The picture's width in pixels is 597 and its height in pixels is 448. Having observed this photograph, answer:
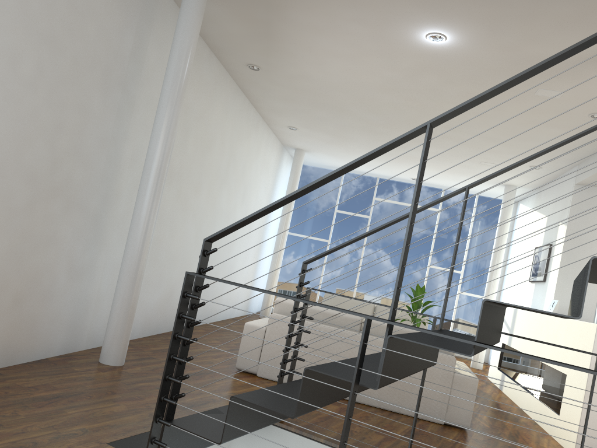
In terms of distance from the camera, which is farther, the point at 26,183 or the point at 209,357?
the point at 209,357

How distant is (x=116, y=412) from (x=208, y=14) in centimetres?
270

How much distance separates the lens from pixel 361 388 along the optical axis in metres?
2.24

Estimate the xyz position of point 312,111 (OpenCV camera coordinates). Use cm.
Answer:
(15, -131, 537)

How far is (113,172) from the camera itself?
3.24m

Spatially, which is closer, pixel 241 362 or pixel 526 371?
pixel 241 362

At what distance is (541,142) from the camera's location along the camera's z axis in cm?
481

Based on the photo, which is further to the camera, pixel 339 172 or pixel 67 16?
pixel 67 16

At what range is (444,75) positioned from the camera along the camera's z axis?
381 cm

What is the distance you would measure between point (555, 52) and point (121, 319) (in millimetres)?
3078

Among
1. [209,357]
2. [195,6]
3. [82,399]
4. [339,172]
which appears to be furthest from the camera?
[209,357]

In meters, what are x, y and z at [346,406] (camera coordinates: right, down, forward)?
(0.30, 1.07, 3.27)

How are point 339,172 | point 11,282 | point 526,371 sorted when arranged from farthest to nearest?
1. point 526,371
2. point 11,282
3. point 339,172

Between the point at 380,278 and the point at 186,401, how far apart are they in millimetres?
5544

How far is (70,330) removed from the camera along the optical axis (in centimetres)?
312

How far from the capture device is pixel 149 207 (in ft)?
10.3

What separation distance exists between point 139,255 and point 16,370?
0.89 metres

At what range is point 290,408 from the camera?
5.78ft

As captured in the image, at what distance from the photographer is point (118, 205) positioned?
336cm

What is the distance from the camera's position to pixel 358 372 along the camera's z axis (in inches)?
60.5

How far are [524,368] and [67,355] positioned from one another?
12.5ft

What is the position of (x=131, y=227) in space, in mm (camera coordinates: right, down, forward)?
(-1012, -59, 3131)

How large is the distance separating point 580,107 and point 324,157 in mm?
3949
